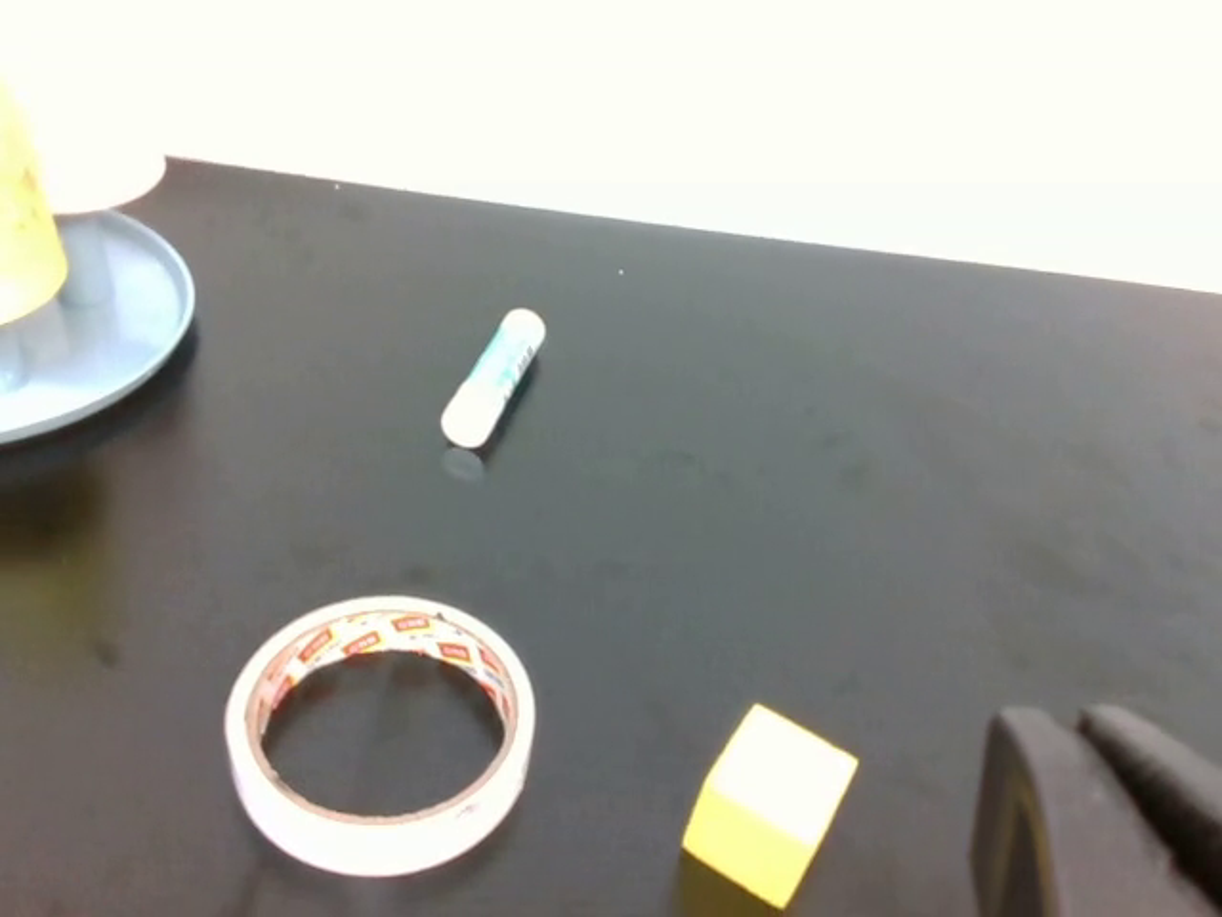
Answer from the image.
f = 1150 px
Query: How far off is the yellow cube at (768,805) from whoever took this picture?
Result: about 0.327 metres
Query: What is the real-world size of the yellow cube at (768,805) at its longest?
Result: about 0.051 metres
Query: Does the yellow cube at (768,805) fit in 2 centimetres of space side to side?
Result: no
